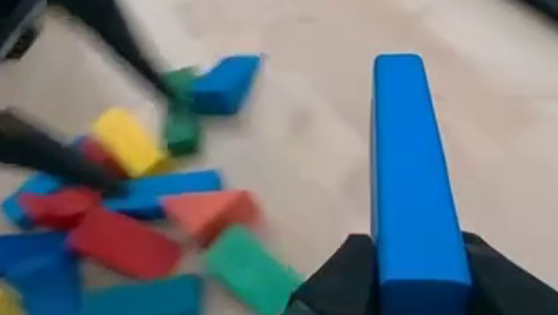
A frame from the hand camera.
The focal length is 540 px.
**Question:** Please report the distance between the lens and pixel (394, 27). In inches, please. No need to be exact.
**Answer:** Around 16 in.

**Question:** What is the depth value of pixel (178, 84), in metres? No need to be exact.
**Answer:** Around 0.43 m.

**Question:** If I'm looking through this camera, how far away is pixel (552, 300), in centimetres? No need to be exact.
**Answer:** Around 7 cm.

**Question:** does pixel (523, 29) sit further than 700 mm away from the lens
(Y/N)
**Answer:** N.

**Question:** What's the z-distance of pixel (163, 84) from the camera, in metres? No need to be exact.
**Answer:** Around 0.26 m.

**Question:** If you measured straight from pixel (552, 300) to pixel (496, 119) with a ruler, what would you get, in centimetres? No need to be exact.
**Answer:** Around 28 cm.

